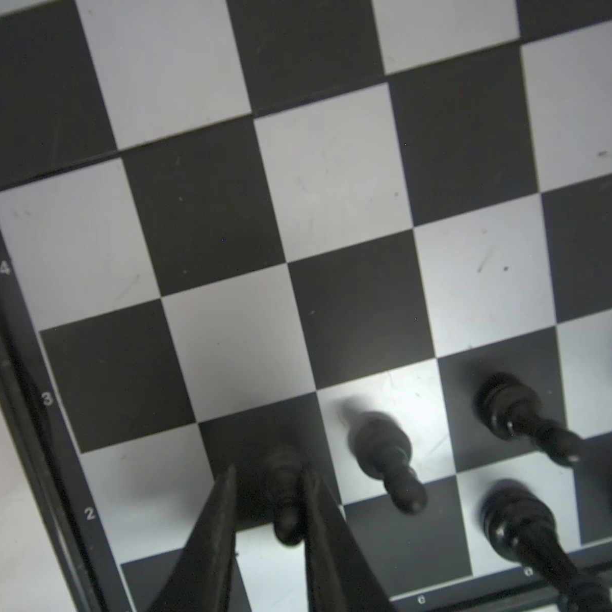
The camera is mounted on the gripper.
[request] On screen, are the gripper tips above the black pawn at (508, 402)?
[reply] no
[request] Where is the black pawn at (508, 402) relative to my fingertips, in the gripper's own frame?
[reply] 6.7 cm right; 2.0 cm up; 1.1 cm forward
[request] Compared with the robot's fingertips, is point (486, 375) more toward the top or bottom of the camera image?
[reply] top
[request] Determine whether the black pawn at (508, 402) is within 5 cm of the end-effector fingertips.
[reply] no
